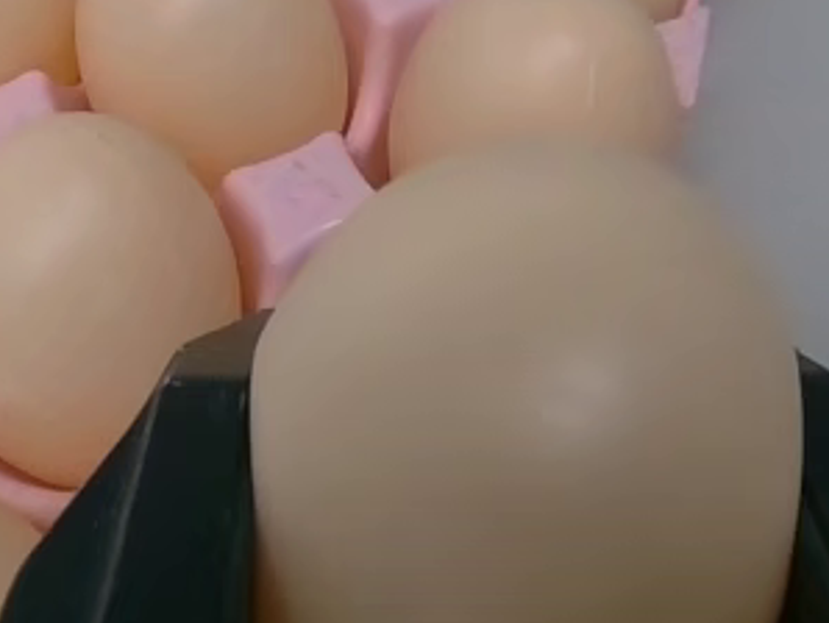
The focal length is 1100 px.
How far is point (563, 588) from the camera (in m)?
0.062
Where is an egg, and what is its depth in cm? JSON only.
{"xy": [527, 418], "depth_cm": 6.2}
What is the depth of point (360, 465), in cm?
6.5
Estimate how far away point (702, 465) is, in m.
0.064
